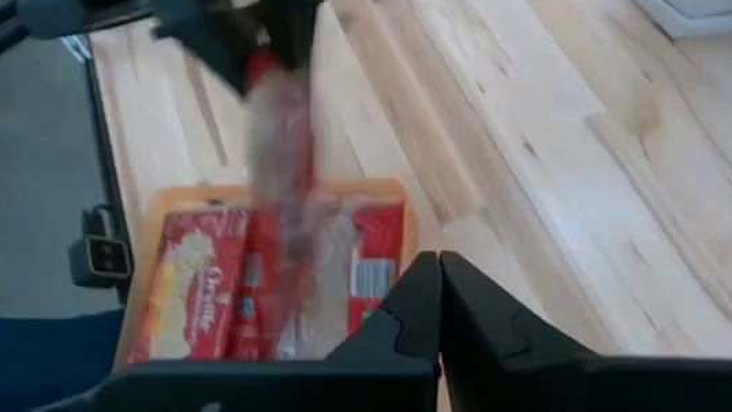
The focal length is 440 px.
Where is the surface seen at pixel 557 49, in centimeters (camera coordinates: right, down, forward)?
(17.9, -14.6, 40.0)

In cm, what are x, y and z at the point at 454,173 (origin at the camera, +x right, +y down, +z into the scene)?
(8.1, -2.9, 40.3)

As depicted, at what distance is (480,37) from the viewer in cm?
43.1

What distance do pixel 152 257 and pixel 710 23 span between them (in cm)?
53.1

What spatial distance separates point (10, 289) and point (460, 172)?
179.2 cm

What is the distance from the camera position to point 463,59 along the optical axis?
430 millimetres

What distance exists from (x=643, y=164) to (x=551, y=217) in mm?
87

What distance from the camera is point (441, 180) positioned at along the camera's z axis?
40.5 cm

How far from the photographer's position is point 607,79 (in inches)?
14.86

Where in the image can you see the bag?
[286, 152]

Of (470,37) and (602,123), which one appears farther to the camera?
(470,37)

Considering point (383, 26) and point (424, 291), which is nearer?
point (424, 291)

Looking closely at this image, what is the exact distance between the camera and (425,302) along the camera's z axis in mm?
77

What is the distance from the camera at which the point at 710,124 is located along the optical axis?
0.339 m

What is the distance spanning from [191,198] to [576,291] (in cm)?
34.4

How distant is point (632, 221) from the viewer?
0.341m

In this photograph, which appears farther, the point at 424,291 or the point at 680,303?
the point at 680,303

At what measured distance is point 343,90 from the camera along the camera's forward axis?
469mm
